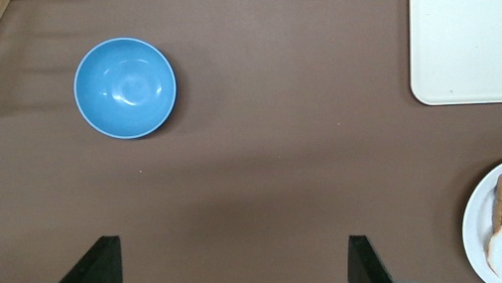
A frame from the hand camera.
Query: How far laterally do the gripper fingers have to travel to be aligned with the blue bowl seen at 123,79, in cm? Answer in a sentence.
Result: Seen from the wrist camera, the blue bowl seen at 123,79 is offset from the fingertips by 18cm left.
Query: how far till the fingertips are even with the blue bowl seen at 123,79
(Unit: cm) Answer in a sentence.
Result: Along the tool axis, the blue bowl seen at 123,79 sits beyond the tool tip by 39cm.
